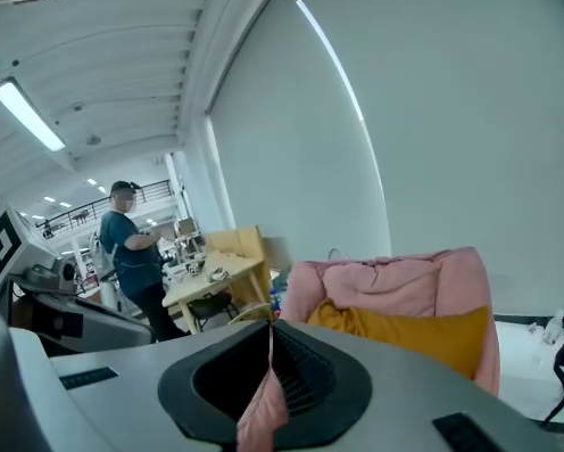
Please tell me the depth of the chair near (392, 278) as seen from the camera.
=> roughly 0.47m
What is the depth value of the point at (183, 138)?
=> roughly 2.26m
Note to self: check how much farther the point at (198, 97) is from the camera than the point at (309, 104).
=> roughly 0.70m
